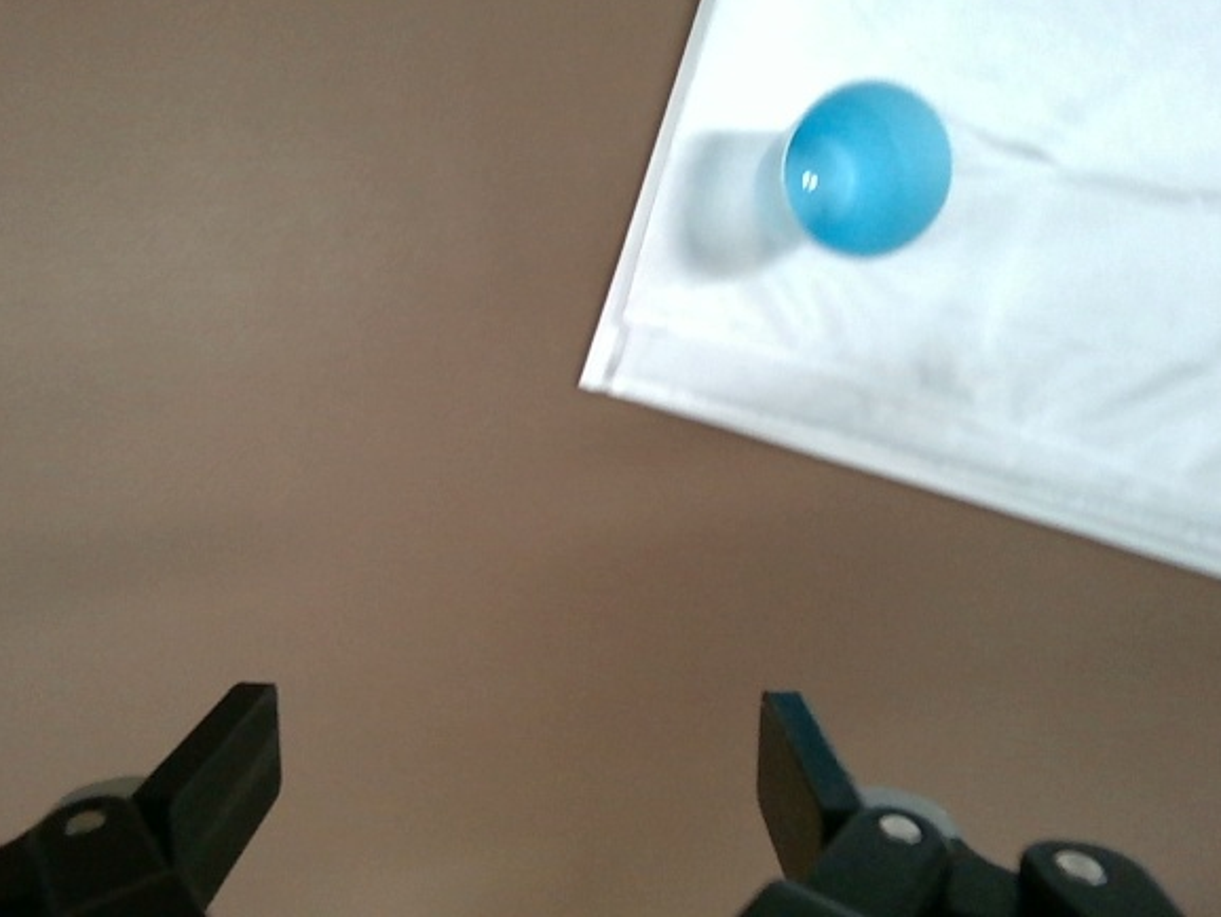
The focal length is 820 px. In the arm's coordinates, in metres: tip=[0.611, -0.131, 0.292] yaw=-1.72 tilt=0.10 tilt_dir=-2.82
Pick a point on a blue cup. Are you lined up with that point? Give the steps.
Blue cup: pixel (869, 151)
Spot straight below the gripper: (530, 438)
Gap right in the image ≈ 0.169 m
Gap up in the image ≈ 0.148 m
Image right, in the arm's axes = (cos(yaw), sin(yaw)) = (cos(-1.72), sin(-1.72)) = (-0.149, -0.989)
Image up, in the arm's axes = (-sin(yaw), cos(yaw)) = (0.989, -0.149)
Move = gap right · image right + gap up · image up = 0.169 · (-0.149, -0.989) + 0.148 · (0.989, -0.149) = (0.121, -0.189) m
Goal = tip + move = (0.611, -0.131) + (0.121, -0.189) = (0.732, -0.320) m
Distance to move = √(0.121² + (-0.189)²) = 0.224 m
Lined up (within 0.02 m)? 0.224 ≥ 0.02, so no
